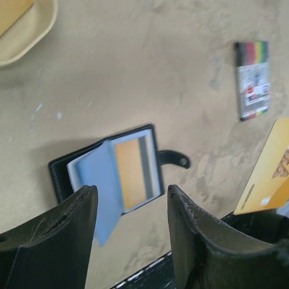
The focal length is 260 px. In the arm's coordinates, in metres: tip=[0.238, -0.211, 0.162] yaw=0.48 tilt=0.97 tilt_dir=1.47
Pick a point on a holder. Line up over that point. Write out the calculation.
Holder: pixel (112, 172)
Going straight down, the gripper lands at: (44, 163)
Error right in the picture ≈ 0.076 m
Error up in the picture ≈ -0.015 m
Picture right, in the arm's axes = (cos(yaw), sin(yaw)) = (cos(0.48), sin(0.48)) = (0.887, 0.462)
Picture up, in the arm's axes = (-sin(yaw), cos(yaw)) = (-0.462, 0.887)
Move = error right × picture right + error up × picture up = 0.076 × (0.887, 0.462) + (-0.015) × (-0.462, 0.887) = (0.074, 0.022) m
New position = tip + move = (0.238, -0.211) + (0.074, 0.022) = (0.312, -0.189) m
Distance to move = √(0.074² + 0.022²) = 0.077 m
Lined up already (within 0.02 m)? 0.077 ≥ 0.02, so no
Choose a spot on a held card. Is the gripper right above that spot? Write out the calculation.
Held card: pixel (283, 165)
Going straight down, the gripper lands at: (44, 163)
Error right in the picture ≈ 0.111 m
Error up in the picture ≈ 0.009 m
Picture right, in the arm's axes = (cos(yaw), sin(yaw)) = (cos(0.48), sin(0.48)) = (0.887, 0.462)
Picture up, in the arm's axes = (-sin(yaw), cos(yaw)) = (-0.462, 0.887)
Move = error right × picture right + error up × picture up = 0.111 × (0.887, 0.462) + 0.009 × (-0.462, 0.887) = (0.094, 0.059) m
New position = tip + move = (0.238, -0.211) + (0.094, 0.059) = (0.332, -0.152) m
Distance to move = √(0.094² + 0.059²) = 0.111 m
Lined up (within 0.02 m)? 0.111 ≥ 0.02, so no
